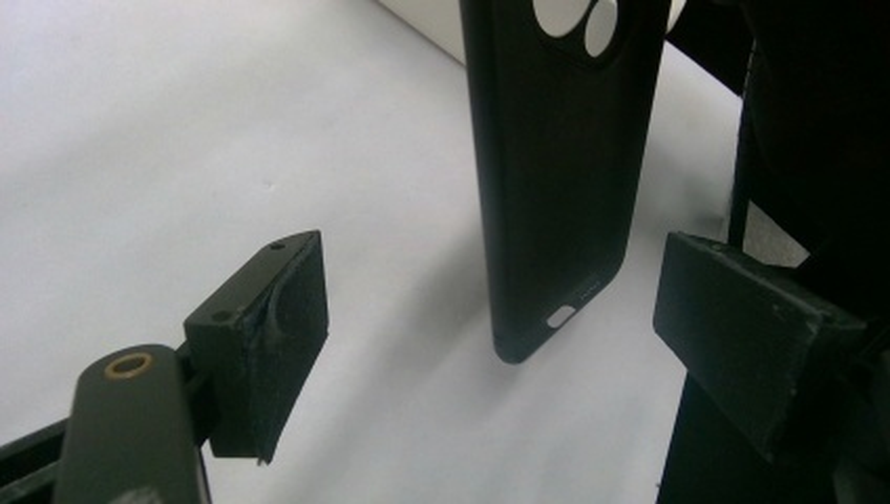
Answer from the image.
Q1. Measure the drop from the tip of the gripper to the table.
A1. The tips are 11.4 cm up.

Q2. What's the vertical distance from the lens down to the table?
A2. It's 20.4 cm up.

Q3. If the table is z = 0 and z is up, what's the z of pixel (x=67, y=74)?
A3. It's 0.0 cm up.

